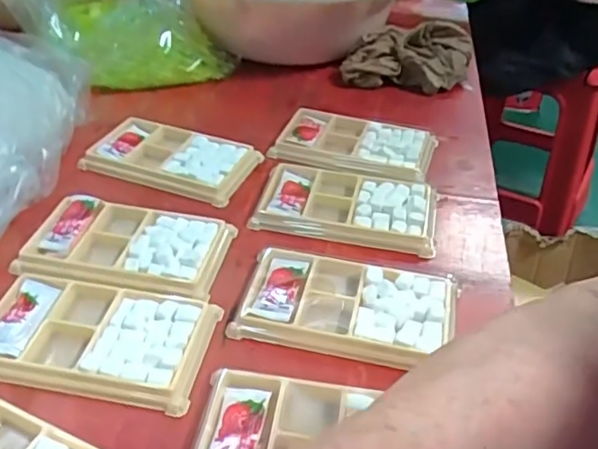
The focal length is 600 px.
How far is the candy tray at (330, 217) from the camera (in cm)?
46.6
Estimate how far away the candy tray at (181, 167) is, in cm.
51.0
